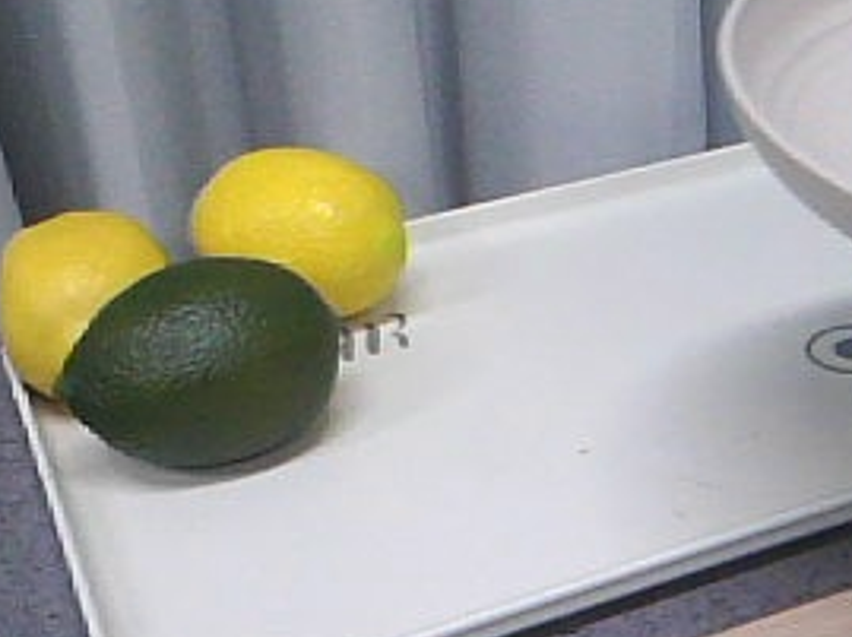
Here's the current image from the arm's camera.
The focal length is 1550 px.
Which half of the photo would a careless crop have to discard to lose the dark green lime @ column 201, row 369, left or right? Left
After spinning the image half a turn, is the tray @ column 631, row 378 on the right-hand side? No
